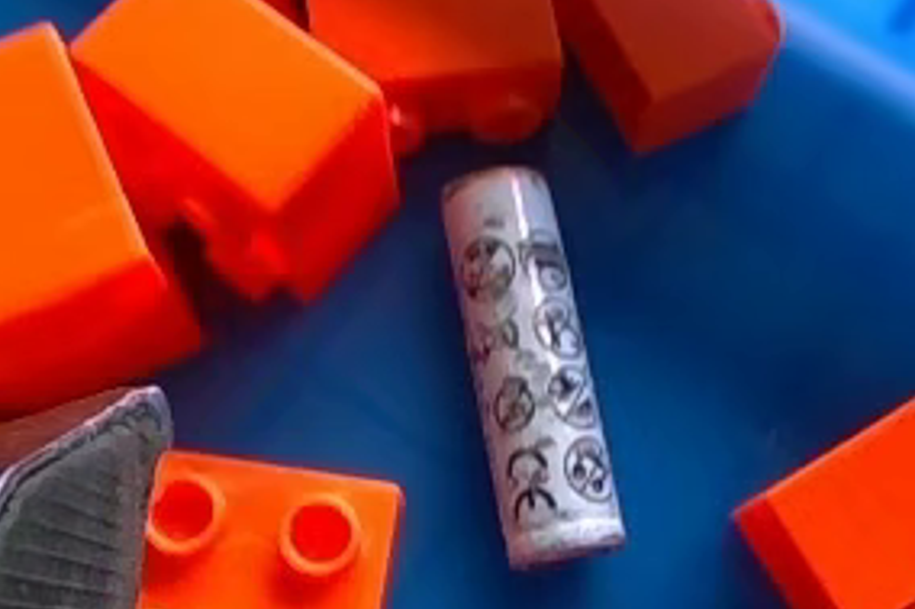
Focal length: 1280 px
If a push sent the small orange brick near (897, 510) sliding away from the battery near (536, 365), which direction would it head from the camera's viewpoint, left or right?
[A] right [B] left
A
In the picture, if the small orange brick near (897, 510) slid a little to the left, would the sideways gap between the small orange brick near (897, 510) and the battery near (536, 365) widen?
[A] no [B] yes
A
